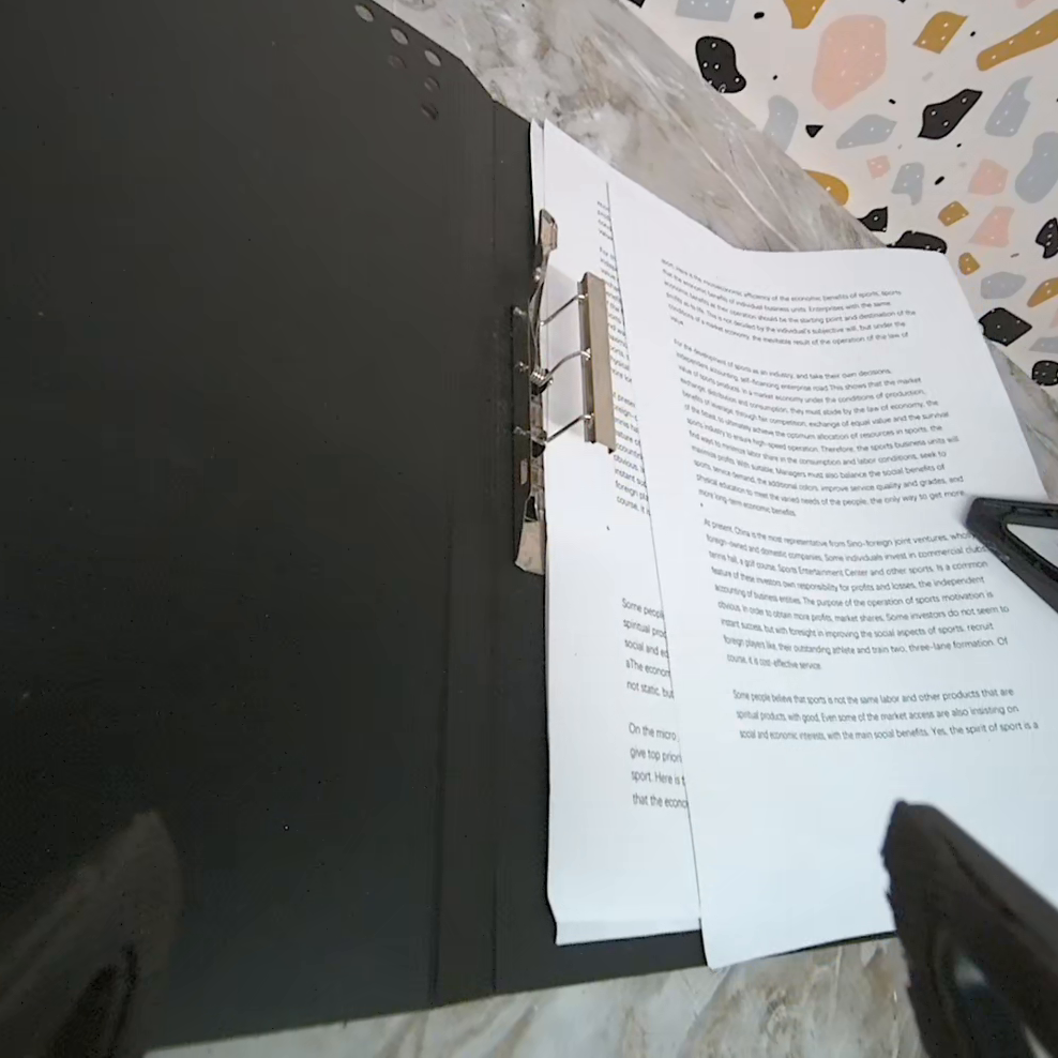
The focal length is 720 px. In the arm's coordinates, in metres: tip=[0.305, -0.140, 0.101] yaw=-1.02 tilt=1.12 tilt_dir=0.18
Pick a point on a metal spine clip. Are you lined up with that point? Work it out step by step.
Metal spine clip: at (592, 297)
Spot straight below the gripper: (290, 878)
Error right in the image ≈ 0.081 m
Error up in the image ≈ 0.179 m
Image right, in the arm's axes = (cos(yaw), sin(yaw)) = (cos(-1.02), sin(-1.02)) = (0.523, -0.852)
Image up, in the arm's axes = (-sin(yaw), cos(yaw)) = (0.852, 0.523)
Move = error right * image right + error up * image up = 0.081 * (0.523, -0.852) + 0.179 * (0.852, 0.523) = (0.195, 0.025) m
Goal = tip + move = (0.305, -0.140) + (0.195, 0.025) = (0.500, -0.115) m
Length of the move = sqrt(0.195^2 + 0.025^2) = 0.197 m
Lined up (within 0.02 m)? 0.197 >= 0.02, so no
